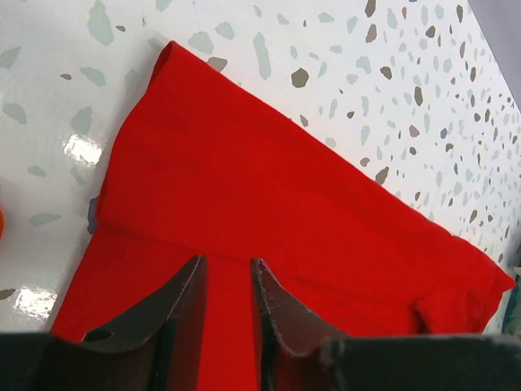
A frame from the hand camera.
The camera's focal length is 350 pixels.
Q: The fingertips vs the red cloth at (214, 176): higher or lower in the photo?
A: lower
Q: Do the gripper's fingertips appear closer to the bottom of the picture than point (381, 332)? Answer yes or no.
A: no
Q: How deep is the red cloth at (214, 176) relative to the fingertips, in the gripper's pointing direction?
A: 9.2 cm
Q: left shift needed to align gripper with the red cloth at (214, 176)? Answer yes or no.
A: yes
